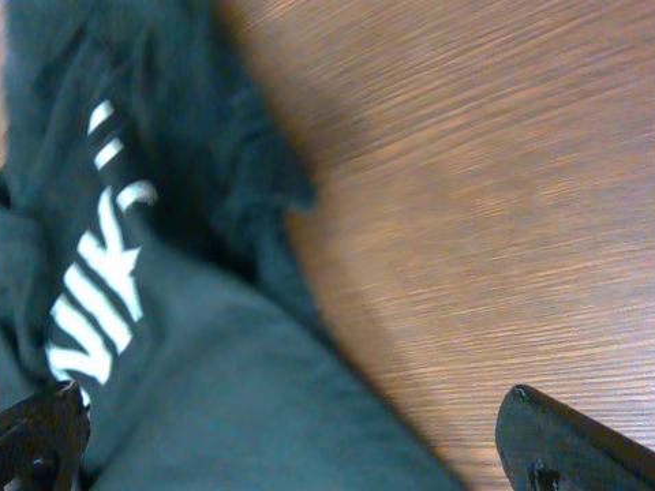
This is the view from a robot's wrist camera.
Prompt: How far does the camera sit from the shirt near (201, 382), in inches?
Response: 10.9 inches

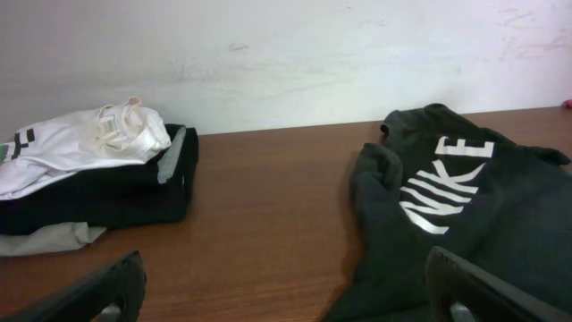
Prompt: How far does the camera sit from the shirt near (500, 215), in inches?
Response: 13.9 inches

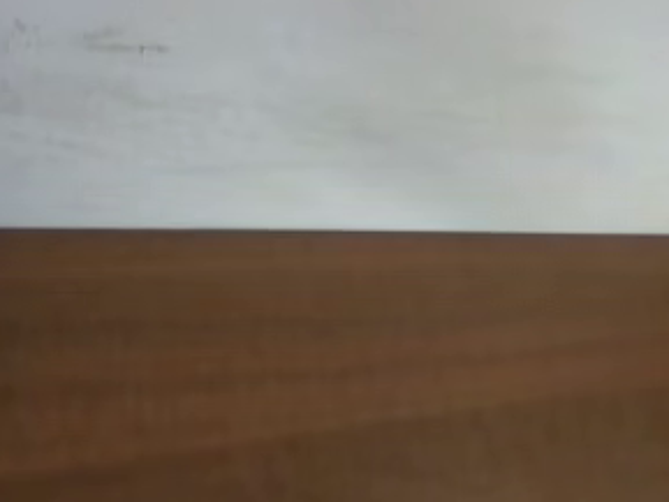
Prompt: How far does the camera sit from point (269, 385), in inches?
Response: 20.0 inches

